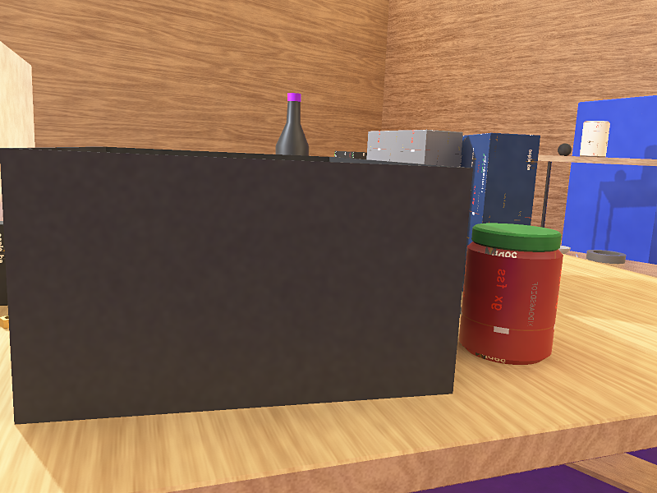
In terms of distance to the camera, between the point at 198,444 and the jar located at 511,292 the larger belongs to the jar located at 511,292.
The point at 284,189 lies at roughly 35.9 cm from the camera.
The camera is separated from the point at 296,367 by 38.3 cm.
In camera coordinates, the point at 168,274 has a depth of 35.0 cm.
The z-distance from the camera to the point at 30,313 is 33.4 cm.
